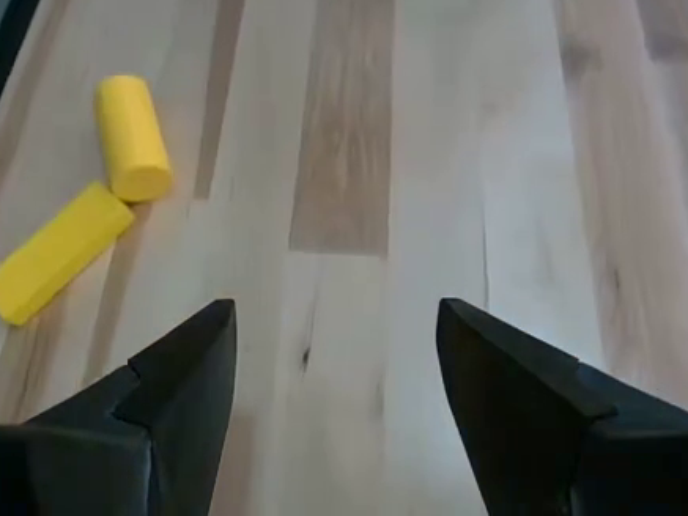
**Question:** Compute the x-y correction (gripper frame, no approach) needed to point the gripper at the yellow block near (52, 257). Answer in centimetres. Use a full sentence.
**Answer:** The gripper should go 11.9 centimetres to the left and 3.8 centimetres down.

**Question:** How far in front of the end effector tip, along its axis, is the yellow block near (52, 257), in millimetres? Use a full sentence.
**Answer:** Along where the gripper points, the separation between its tips and the yellow block near (52, 257) is 124 millimetres.

